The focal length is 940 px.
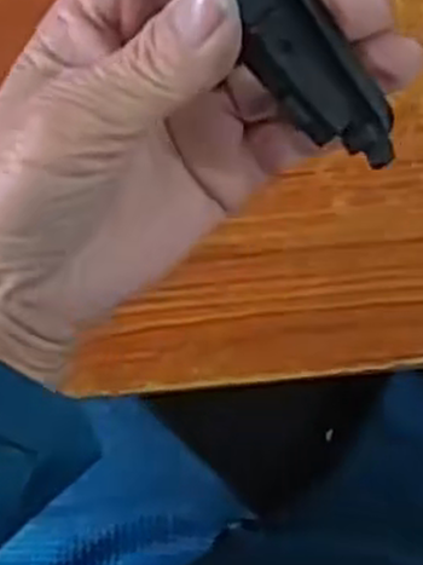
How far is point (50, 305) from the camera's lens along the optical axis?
0.263 m

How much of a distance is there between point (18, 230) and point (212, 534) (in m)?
0.202

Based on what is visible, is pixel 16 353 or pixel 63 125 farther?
pixel 16 353

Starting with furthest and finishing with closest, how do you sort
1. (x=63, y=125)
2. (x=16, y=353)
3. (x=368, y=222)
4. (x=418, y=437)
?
(x=418, y=437) > (x=368, y=222) > (x=16, y=353) > (x=63, y=125)

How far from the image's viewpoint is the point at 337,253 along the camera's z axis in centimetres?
33.4

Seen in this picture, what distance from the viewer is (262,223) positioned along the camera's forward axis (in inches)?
13.19

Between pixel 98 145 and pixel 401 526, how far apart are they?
0.263 metres

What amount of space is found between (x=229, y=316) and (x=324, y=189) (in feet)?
0.185

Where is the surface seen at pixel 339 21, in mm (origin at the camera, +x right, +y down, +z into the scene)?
(30, -62, 219)

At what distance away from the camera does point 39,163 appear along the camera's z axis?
229mm

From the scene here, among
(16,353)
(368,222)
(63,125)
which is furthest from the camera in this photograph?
(368,222)

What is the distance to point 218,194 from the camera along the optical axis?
0.881 feet

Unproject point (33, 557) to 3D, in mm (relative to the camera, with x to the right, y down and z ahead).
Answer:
(-76, 116, 419)

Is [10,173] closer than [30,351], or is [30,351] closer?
[10,173]

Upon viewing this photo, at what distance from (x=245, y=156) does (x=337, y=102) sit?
0.162ft

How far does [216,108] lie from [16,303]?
0.077 meters

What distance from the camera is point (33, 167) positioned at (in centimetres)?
23.0

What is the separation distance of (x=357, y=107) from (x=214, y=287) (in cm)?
12.8

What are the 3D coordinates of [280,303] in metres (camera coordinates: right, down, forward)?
(0.025, 0.007, 0.337)

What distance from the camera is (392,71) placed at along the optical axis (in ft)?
0.732

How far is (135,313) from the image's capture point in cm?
33.9

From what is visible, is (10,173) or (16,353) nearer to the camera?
(10,173)

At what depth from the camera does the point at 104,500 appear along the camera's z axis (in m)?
0.413
